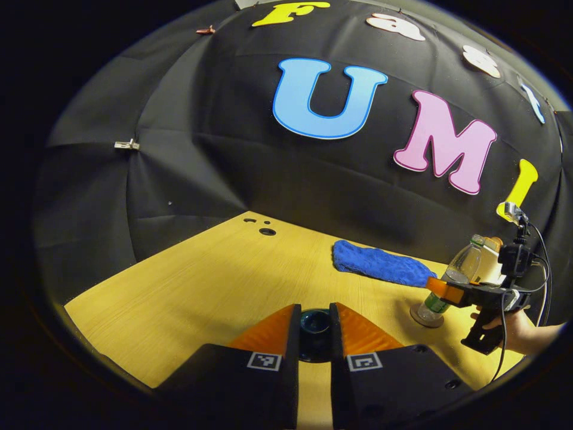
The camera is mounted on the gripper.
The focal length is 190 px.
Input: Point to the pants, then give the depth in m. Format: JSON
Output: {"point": null, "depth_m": null}
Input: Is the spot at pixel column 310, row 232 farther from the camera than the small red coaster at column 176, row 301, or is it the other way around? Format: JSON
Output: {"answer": null}
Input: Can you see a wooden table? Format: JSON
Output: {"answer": true}
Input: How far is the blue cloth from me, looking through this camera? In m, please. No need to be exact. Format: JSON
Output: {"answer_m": 0.45}
